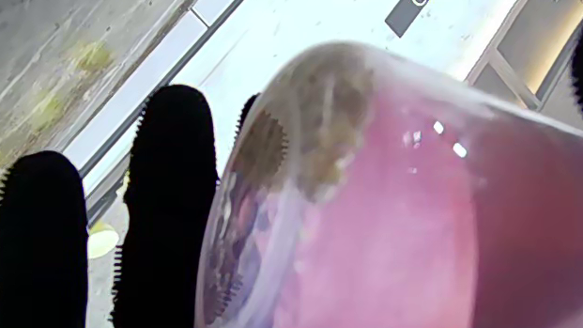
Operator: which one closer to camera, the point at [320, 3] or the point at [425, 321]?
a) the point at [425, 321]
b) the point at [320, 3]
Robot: a
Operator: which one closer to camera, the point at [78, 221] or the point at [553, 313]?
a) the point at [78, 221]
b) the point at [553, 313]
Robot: b
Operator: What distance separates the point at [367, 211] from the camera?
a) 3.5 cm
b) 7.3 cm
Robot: b
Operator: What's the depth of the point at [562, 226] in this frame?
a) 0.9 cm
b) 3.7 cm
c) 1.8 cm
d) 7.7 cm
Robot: d
